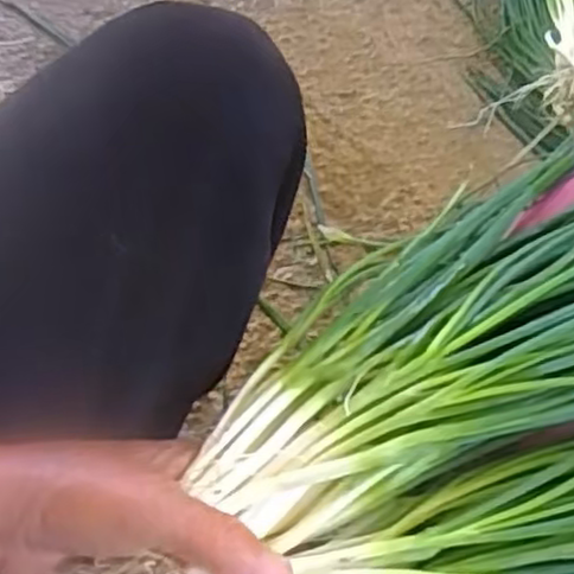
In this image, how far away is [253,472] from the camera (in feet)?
1.081

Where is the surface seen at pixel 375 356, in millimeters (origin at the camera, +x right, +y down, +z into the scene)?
(37, 29, 343)

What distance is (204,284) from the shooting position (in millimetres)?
364

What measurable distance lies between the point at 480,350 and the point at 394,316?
4.1cm

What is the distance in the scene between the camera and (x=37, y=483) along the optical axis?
30.8 cm

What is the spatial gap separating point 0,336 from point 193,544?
5.33 inches

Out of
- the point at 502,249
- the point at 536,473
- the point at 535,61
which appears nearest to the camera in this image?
the point at 536,473

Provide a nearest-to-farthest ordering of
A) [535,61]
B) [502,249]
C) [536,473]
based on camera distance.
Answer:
[536,473] < [502,249] < [535,61]

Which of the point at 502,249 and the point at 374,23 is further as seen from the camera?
the point at 374,23

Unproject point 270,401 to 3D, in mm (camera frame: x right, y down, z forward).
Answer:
(-7, 47, 343)

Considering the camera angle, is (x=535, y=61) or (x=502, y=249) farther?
(x=535, y=61)

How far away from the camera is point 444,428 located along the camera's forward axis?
1.069 ft

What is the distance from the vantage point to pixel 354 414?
1.097 feet

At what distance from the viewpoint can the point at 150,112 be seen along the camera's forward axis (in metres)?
0.329

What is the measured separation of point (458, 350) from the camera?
33.3 cm

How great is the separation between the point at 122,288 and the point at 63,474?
0.291 ft

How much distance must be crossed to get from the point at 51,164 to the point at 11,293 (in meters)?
0.063

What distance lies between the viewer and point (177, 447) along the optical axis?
340mm

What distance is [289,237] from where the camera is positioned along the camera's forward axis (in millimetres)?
758

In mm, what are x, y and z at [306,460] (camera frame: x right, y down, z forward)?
(8, 69, 330)

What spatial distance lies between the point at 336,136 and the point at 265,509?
53.1cm

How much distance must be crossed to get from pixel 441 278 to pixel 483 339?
0.040m

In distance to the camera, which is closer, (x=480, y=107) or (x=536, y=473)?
(x=536, y=473)
